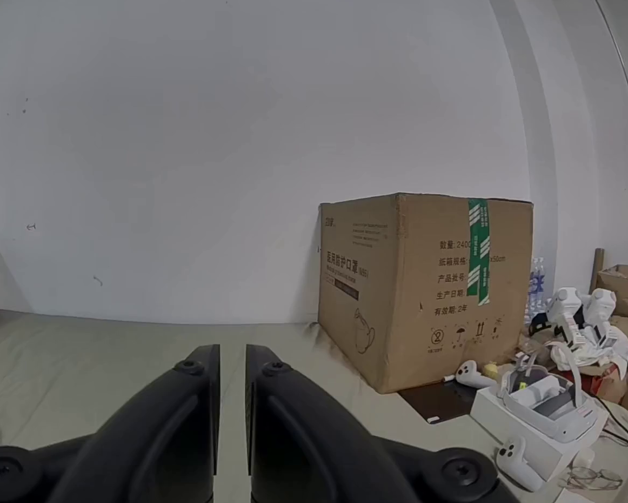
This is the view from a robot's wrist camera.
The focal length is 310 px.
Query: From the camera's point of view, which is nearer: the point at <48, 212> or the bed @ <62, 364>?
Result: The closer one is the bed @ <62, 364>.
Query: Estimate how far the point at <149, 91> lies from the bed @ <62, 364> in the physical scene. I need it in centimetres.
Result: I'd say 107.3 centimetres.
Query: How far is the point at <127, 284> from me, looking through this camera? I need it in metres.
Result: 1.063 metres, roughly.
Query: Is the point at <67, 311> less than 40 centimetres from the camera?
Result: No.
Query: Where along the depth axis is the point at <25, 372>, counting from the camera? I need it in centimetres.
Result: Roughly 51.5 centimetres from the viewpoint.
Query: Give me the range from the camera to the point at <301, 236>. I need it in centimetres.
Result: 125.9 centimetres or so.
